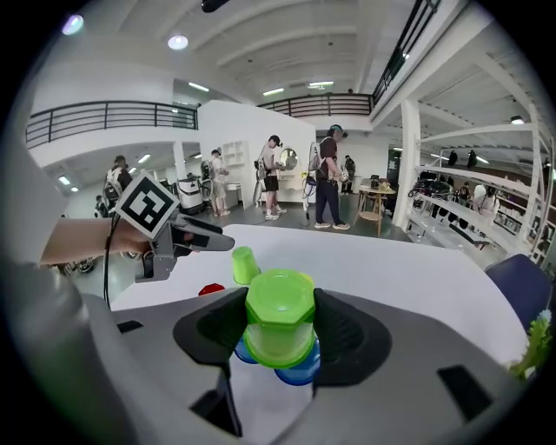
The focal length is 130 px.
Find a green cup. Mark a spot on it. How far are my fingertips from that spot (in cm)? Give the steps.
Where the fingertips would meet: pixel (274, 286), depth ~ 10.7 cm
Green cup: pixel (246, 269), depth ~ 29.0 cm
Forward = object depth - fingertip depth = 29.0 - 10.7 = 18.3 cm
Right of the fingertips ~ -7.6 cm
Down from the fingertips ~ 5.2 cm
Distance = sqrt(forward**2 + right**2 + down**2) = sqrt(18.3**2 + (-7.6)**2 + 5.2**2) = 20.5 cm
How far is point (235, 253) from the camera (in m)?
0.294
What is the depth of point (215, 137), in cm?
344.1
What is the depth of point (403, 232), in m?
1.910
